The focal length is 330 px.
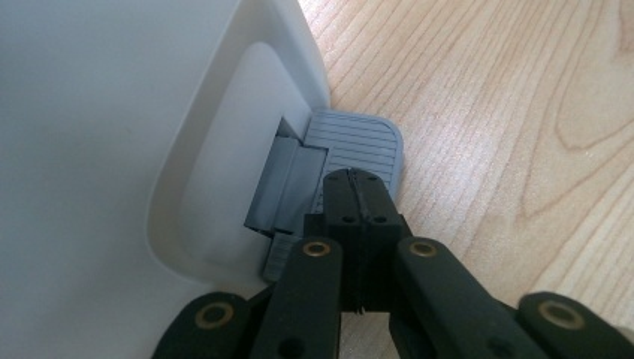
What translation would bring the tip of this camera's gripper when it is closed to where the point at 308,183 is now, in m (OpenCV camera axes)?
(-0.013, -0.006, 0.002)

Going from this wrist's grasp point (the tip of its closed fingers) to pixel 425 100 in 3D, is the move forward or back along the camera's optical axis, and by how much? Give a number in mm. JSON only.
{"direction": "forward", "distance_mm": 21}

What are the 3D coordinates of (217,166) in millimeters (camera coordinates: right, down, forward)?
(-25, -3, 81)

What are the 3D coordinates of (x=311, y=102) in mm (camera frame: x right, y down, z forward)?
(-2, -30, 128)

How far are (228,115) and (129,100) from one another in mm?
29

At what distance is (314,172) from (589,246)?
0.090 meters

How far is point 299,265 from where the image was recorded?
6.4cm

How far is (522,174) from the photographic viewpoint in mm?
113

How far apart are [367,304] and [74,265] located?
61mm

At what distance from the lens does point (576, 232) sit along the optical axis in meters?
0.102

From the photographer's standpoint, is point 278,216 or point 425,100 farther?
point 425,100

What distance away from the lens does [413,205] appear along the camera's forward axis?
121 millimetres

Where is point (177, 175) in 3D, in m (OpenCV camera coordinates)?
(-0.029, -0.001, 0.067)

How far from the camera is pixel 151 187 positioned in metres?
0.060

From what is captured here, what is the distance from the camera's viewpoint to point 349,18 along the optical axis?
164 mm

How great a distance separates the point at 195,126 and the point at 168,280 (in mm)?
32

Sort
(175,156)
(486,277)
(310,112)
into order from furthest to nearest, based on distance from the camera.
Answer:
(310,112)
(486,277)
(175,156)

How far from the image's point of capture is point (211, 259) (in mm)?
78

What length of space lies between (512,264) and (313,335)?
0.280 ft

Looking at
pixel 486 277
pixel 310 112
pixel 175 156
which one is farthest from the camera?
pixel 310 112

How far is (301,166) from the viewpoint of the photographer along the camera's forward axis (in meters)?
0.121

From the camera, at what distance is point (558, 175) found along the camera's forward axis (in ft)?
0.358

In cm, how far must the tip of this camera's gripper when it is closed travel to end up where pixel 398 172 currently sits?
2.3

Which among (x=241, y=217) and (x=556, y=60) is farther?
(x=556, y=60)

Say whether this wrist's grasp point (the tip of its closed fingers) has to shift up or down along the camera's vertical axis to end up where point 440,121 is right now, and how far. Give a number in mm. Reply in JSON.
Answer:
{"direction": "up", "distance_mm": 31}

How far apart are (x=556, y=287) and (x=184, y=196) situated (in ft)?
0.363
